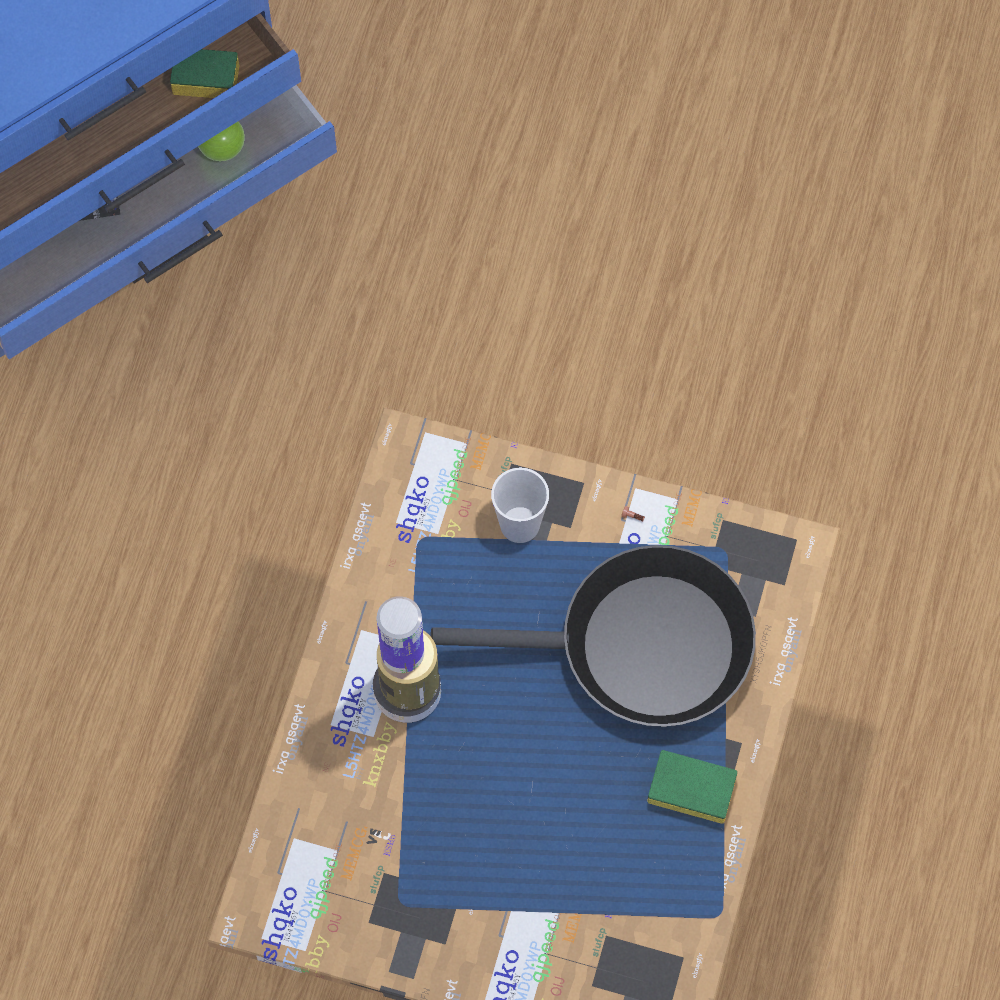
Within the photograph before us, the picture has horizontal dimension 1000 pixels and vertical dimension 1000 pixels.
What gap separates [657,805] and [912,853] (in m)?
0.921

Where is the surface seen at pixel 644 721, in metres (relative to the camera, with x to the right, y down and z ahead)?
(0.179, 0.274, 3.793)

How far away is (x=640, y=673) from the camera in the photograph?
3854mm

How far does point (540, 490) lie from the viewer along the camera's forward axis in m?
3.867

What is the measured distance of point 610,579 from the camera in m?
3.884

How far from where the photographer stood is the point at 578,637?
3.856 meters

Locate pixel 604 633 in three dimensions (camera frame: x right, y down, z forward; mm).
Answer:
(132, 169, 3874)

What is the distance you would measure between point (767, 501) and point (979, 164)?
2.292 feet

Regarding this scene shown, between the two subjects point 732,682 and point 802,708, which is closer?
point 732,682

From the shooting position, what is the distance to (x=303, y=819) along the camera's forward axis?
3.790 meters

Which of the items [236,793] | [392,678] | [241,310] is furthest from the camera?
[241,310]

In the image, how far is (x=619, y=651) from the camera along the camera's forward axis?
386.5 cm

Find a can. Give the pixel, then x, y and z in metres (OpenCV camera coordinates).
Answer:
[400,634], at (-0.116, 0.157, 3.584)

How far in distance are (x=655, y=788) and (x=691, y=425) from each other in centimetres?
118.4

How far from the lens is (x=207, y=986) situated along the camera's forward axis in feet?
14.839

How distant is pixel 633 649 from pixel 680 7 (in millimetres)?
1630

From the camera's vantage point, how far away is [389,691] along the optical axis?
3.759 meters

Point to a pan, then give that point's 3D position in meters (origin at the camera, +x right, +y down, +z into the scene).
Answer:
[647,635], at (0.187, 0.171, 3.873)

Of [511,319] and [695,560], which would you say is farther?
[511,319]
